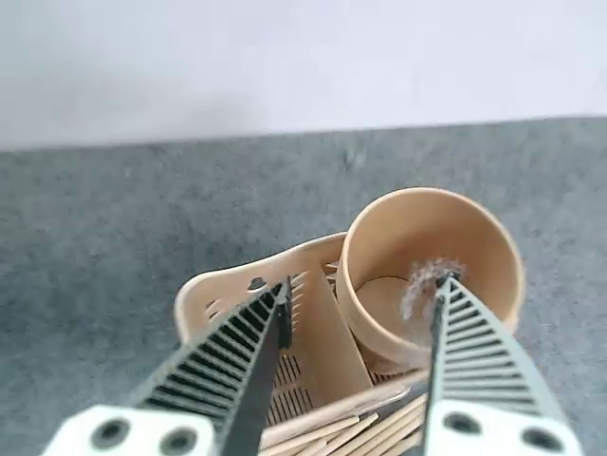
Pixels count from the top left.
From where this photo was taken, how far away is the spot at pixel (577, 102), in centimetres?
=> 47.7 centimetres
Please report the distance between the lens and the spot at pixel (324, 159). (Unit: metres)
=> 0.439 metres
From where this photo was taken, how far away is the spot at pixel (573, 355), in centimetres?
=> 35.2 centimetres
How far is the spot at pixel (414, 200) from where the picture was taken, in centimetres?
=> 19.9 centimetres
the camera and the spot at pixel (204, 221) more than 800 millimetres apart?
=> nope
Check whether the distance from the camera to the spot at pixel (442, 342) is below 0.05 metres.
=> nope
